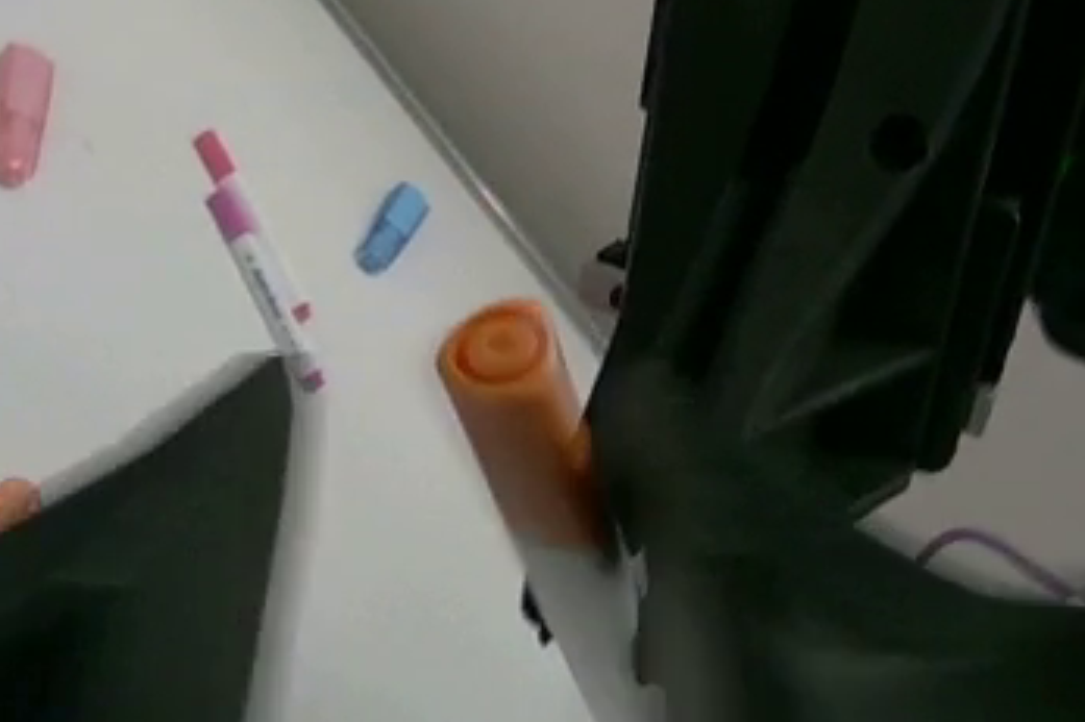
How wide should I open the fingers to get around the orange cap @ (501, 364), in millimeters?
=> It measures about 11 millimeters.
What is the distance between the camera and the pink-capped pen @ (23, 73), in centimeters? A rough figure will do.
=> It's about 62 centimeters away.
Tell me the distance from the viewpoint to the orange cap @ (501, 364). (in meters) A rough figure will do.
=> Close to 0.12 meters.
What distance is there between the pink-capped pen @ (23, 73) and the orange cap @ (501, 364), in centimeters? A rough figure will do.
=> About 56 centimeters, straight-line.
